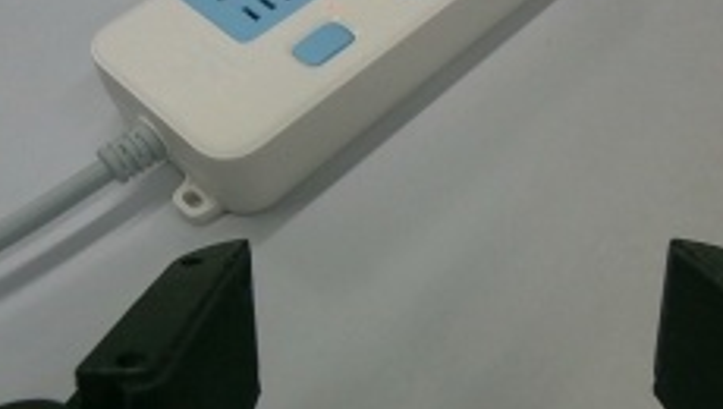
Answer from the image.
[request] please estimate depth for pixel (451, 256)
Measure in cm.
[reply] 19.9 cm.
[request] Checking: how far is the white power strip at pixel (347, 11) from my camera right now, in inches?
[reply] 8.4 in.
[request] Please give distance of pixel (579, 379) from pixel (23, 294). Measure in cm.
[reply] 15.6 cm.
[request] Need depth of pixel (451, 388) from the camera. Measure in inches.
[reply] 6.9 in.
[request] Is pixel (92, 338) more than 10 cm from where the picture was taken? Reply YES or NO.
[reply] YES.
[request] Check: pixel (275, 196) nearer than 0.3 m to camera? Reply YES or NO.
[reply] YES.
